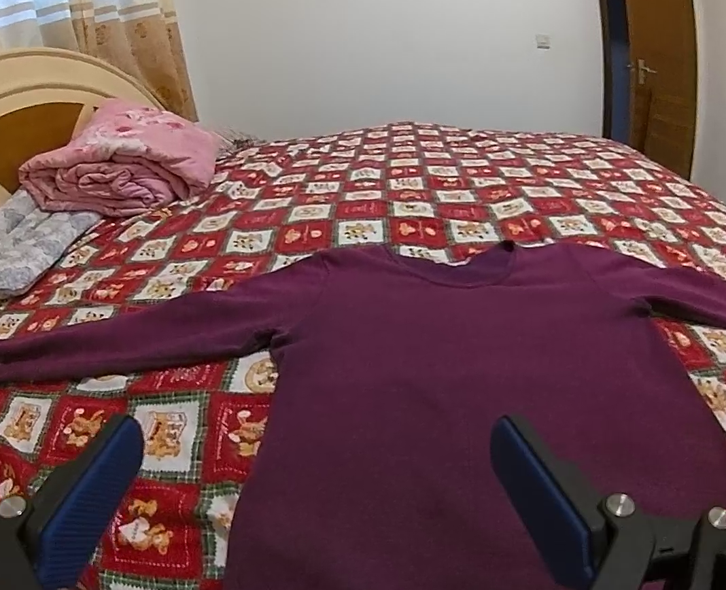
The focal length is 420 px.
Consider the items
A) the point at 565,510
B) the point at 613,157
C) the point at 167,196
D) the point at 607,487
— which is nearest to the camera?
the point at 565,510

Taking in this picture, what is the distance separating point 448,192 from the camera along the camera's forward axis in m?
0.85

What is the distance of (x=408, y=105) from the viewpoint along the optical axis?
2.17 meters

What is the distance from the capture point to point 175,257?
66.2 cm

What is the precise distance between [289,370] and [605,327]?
344mm

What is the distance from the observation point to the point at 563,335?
0.41 metres

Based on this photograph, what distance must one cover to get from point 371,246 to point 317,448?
0.39 meters

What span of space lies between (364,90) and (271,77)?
52.8 centimetres

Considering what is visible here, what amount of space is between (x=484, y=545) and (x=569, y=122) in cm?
262.4

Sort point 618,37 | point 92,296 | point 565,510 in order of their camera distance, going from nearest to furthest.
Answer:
point 565,510 → point 92,296 → point 618,37

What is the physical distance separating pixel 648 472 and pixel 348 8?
237.5 centimetres

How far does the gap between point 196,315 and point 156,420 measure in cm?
15.6

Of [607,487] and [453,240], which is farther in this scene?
[453,240]

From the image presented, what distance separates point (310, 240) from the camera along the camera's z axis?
2.191 ft

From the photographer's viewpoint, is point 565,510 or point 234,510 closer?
point 565,510

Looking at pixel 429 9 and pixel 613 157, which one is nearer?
pixel 613 157

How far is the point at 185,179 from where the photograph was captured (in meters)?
0.92

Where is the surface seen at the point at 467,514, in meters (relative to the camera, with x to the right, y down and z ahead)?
(0.078, 0.154, 0.258)

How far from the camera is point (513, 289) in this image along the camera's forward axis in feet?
1.61

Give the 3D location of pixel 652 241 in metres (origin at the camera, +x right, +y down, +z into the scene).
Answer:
(0.516, -0.093, 0.601)

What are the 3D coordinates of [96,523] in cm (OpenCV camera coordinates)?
(-6.0, 5.4, 7.1)

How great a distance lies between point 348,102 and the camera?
2.15 m

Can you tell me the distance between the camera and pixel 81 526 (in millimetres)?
64
